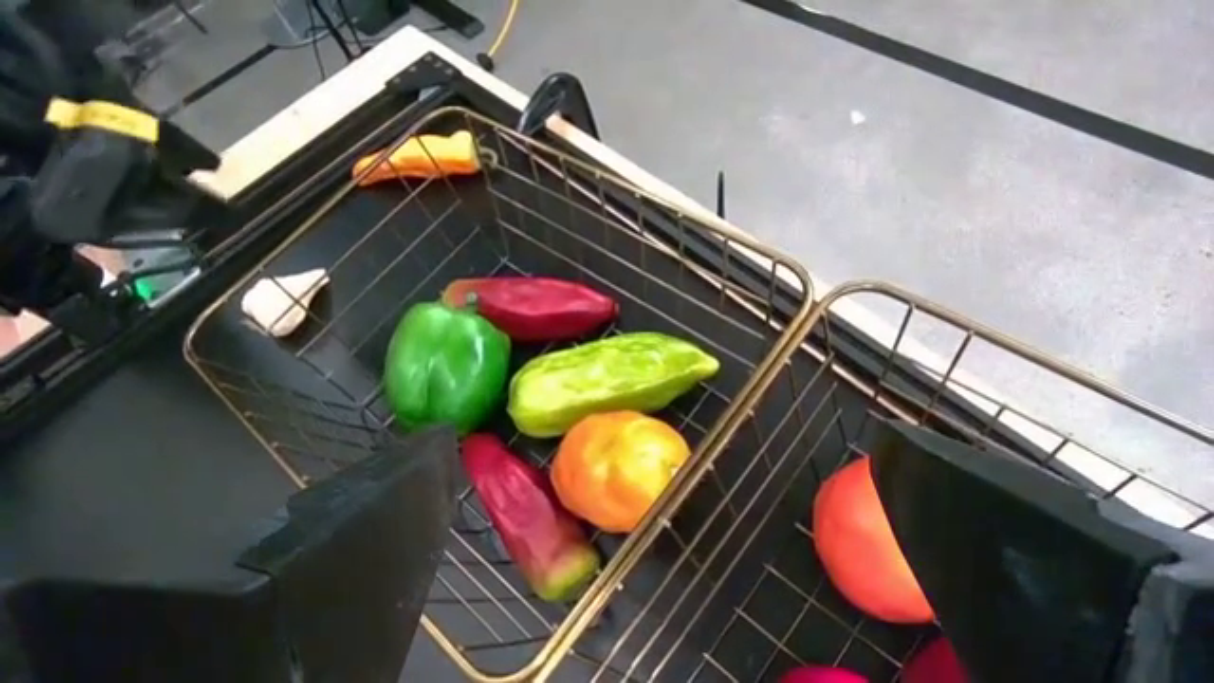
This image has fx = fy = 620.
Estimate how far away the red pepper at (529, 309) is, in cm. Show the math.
Physical span ≈ 4.9 cm
Endpoints: (529, 276), (529, 344)
Span in the image = 344 − 276 = 68 px
Distance = focal length × physical span / span in the image = 620 × 4.9 / 68 = 44.7 cm
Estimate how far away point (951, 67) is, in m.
1.654
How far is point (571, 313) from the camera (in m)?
0.424
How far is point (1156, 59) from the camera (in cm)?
152.7
